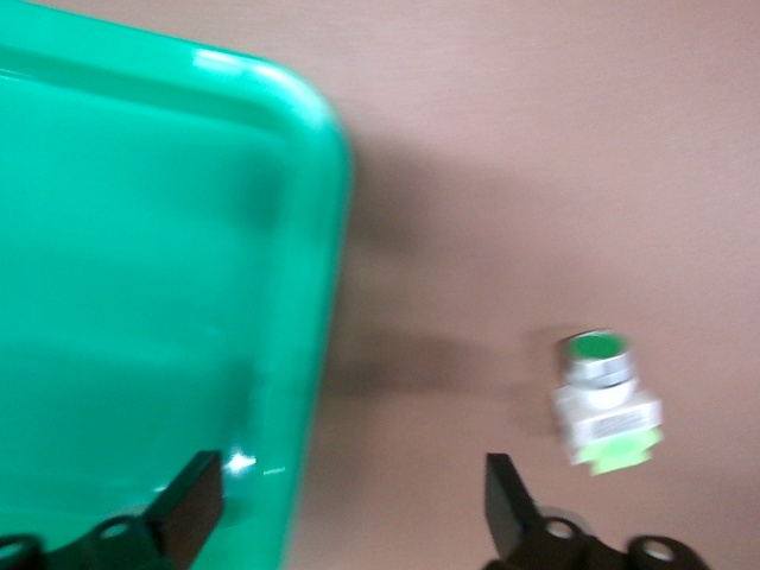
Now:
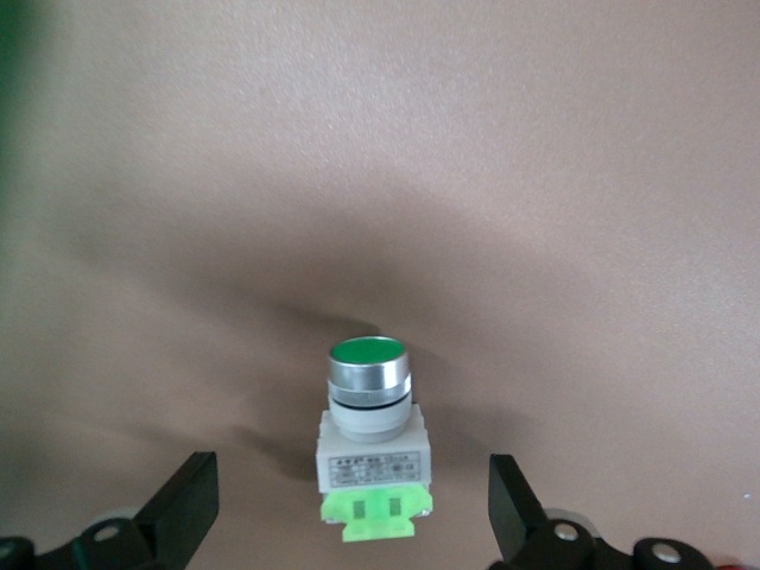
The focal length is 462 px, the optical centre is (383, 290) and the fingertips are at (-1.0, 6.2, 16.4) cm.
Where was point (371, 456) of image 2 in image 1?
[611, 418]
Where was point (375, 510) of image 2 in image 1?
[618, 450]
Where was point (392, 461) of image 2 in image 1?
[625, 418]
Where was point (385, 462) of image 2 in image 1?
[620, 420]
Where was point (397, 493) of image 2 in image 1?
[633, 437]
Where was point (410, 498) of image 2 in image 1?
[641, 438]
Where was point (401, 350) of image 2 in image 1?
[625, 344]
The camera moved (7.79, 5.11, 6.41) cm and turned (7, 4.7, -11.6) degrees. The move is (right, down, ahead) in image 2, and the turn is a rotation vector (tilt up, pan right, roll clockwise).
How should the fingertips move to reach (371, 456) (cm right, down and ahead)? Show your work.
Same point in image 1: (611, 418)
Lens distortion: small
Corrected for the turn = (611, 418) rotated by (-7, -4.7, 11.6) degrees = (539, 516)
Shift in x = 539 - 371 = 168 px
Pixels from centre = 539 - 383 = 156 px
Depth = (focal length * move right - pixels from centre * move ahead) / shift = (462 * 7.79 - 156 * 6.41) / 168 = (3598.98 - 999.96) / 168 = 2599.02 / 168 = 15.5 cm
Right of the camera = (x - centre x) * depth / focal length = (371 - 383) * 15.5 / 462 = -0.4 cm
Down from the camera = (y - centre y) * depth / focal length = (456 - 290) * 15.5 / 462 = 5.6 cm
From the fingertips = (right, down, depth) - fingertips = (-0.4, 5.6, 15.5) - (-1.0, 6.2, 16.4) = (0.6, -0.6, -0.9) cm
Between the fingers? yes
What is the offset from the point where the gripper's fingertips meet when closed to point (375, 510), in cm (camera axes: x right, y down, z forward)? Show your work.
Same point in image 1: (618, 450)
Lens distortion: small
Corrected for the turn = (618, 450) rotated by (-7, -4.7, 11.6) degrees = (541, 551)
Shift in x = 541 - 375 = 166 px
Pixels from centre = 541 - 383 = 158 px
Depth = (focal length * move right - pixels from centre * move ahead) / shift = (462 * 7.79 - 158 * 6.41) / 166 = (3598.98 - 1012.78) / 166 = 2586.2 / 166 = 15.6 cm
Right of the camera = (x - centre x) * depth / focal length = (375 - 383) * 15.6 / 462 = -0.3 cm
Down from the camera = (y - centre y) * depth / focal length = (510 - 290) * 15.6 / 462 = 7.4 cm
From the fingertips = (right, down, depth) - fingertips = (-0.3, 7.4, 15.6) - (-1.0, 6.2, 16.4) = (0.7, 1.2, -0.8) cm
Between the fingers? maybe
